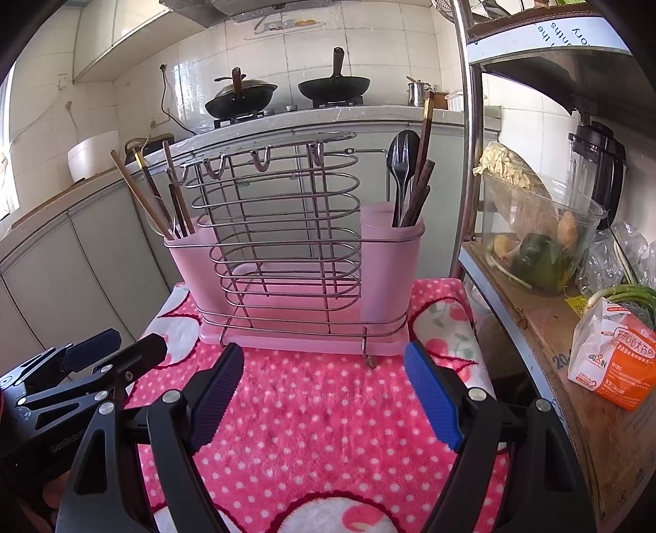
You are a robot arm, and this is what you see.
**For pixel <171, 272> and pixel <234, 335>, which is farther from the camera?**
Pixel <171, 272>.

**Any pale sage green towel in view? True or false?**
False.

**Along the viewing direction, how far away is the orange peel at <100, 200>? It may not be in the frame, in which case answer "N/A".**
N/A

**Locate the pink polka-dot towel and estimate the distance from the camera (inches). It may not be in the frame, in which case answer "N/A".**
<328, 430>, 8.6 inches

